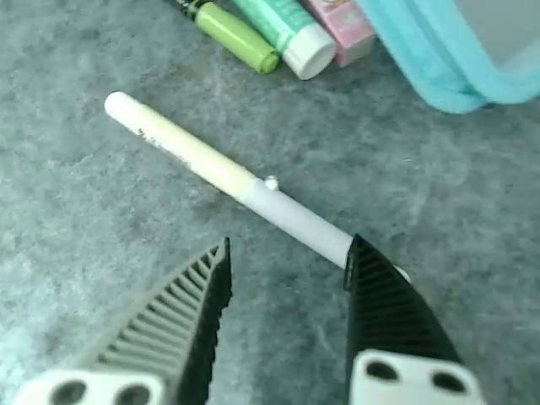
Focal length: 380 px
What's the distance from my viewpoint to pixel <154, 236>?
about 6.1 inches

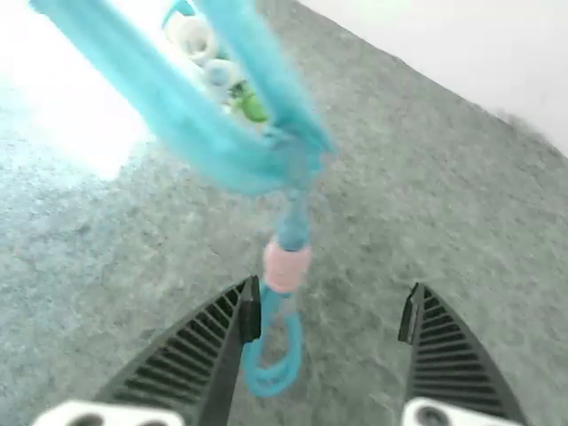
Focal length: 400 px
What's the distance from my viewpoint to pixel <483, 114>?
about 15.6 inches

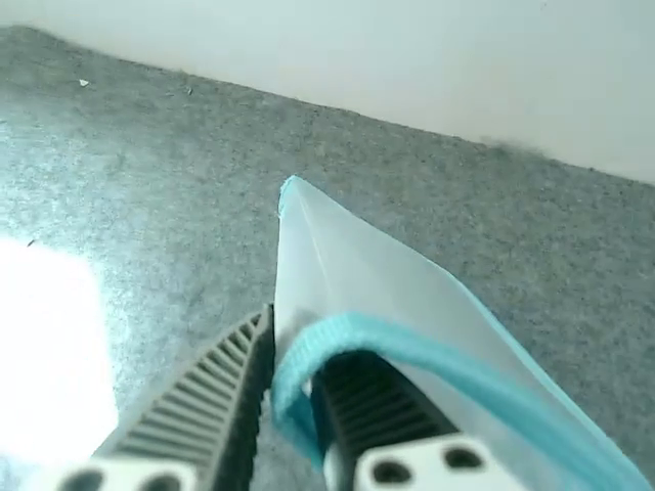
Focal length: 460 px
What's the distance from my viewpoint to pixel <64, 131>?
about 15.4 inches

